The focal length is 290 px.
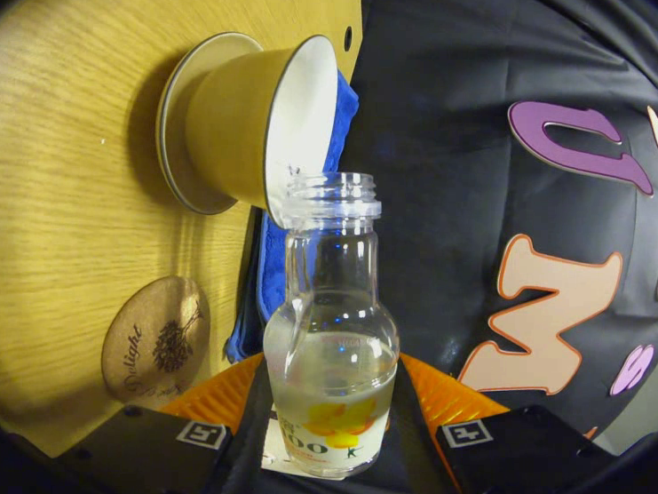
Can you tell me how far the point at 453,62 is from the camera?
1.320 feet

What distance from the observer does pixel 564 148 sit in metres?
0.36

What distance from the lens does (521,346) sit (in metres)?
0.42

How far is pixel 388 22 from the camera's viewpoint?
404 mm

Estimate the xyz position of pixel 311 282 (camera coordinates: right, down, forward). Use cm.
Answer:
(-0.6, 1.4, 9.9)

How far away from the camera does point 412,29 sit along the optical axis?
40.0 centimetres

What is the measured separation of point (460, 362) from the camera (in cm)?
44.9

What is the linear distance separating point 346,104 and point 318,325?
33.3 cm

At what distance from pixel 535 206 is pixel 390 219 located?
288 millimetres

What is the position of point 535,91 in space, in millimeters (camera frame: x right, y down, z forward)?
(421, -350, 371)

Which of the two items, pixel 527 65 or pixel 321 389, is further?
pixel 527 65

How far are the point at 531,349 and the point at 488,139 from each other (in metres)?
0.47

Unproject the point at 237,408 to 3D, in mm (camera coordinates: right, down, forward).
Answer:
(-33, 66, 82)

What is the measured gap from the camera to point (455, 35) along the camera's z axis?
382mm

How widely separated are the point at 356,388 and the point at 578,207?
1.939 feet

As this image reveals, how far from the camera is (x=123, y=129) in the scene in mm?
79

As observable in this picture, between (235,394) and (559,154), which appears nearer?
(235,394)

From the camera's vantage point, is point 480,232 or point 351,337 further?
point 480,232

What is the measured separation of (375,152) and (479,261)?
0.29m

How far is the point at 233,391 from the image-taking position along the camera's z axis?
9.3cm

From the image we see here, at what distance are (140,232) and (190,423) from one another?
0.303 ft
